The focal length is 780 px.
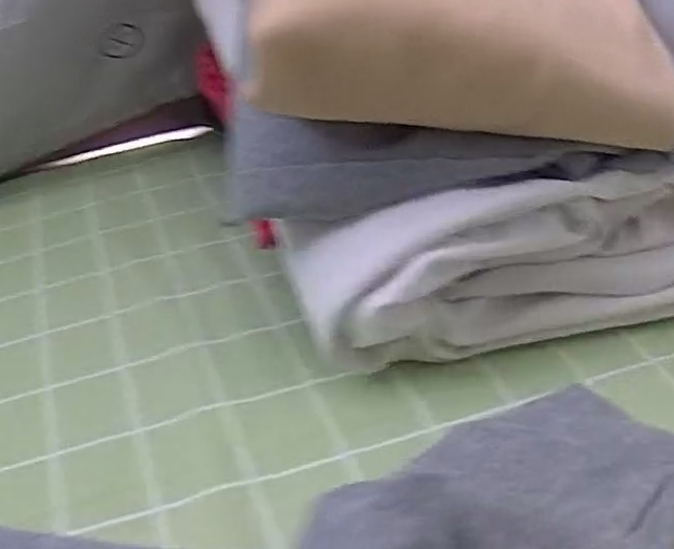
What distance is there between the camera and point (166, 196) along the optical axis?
50.1 centimetres

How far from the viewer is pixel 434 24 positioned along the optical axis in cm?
27.5

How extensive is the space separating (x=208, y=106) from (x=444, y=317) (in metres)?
0.329

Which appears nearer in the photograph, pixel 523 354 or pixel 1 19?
pixel 523 354

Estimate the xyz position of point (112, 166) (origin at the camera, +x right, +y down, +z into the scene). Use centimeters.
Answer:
(-16.3, -8.3, 55.5)

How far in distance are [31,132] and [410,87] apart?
0.343 meters

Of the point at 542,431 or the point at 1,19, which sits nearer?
the point at 542,431

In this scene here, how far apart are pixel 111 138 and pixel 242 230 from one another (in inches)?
6.96

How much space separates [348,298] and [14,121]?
0.330 meters

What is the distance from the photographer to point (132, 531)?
26.7cm

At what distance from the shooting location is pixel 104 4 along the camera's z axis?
493 millimetres

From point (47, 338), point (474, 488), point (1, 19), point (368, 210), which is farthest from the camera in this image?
point (1, 19)

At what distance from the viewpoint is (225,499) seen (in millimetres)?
278

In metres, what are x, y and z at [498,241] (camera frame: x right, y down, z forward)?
(0.064, -0.014, 0.310)

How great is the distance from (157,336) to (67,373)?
4.7 cm

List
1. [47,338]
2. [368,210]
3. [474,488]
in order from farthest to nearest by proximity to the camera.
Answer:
[47,338] > [368,210] > [474,488]

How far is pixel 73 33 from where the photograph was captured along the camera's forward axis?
0.495m

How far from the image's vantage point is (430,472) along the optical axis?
278mm

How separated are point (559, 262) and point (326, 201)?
0.369 feet

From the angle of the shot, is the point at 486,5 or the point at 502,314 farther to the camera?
the point at 502,314

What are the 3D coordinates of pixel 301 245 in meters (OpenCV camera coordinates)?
(-0.015, -0.013, 0.335)

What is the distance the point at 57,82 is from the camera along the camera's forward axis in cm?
51.2

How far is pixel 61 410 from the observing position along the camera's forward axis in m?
0.327
